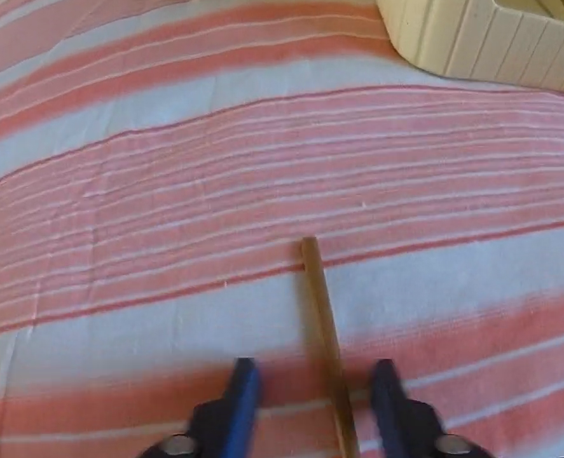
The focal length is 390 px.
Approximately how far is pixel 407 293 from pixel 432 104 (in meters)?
0.093

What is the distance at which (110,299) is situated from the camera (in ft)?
0.437

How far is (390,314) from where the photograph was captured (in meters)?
0.124

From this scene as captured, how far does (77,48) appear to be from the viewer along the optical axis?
8.14 inches

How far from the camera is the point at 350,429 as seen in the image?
0.109 metres

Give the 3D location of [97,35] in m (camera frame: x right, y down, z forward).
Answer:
(-0.119, -0.127, 0.211)

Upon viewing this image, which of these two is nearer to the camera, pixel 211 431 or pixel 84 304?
pixel 211 431

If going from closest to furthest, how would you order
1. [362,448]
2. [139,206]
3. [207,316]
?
[362,448]
[207,316]
[139,206]

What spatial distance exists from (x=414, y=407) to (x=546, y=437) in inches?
2.60

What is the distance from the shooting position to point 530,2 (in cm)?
12.8

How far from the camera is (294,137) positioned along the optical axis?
159 millimetres

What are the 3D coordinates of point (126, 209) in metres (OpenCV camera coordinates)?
(-0.062, -0.009, 0.149)

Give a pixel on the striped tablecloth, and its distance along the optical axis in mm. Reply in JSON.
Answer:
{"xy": [124, 181], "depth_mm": 156}

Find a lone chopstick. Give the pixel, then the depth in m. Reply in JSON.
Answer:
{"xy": [337, 389], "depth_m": 0.115}

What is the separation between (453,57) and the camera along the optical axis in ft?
0.539

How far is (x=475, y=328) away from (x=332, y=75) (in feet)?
0.418

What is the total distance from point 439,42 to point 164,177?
13.8 cm

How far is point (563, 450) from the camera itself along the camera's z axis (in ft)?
0.314

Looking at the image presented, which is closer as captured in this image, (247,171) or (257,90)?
(247,171)
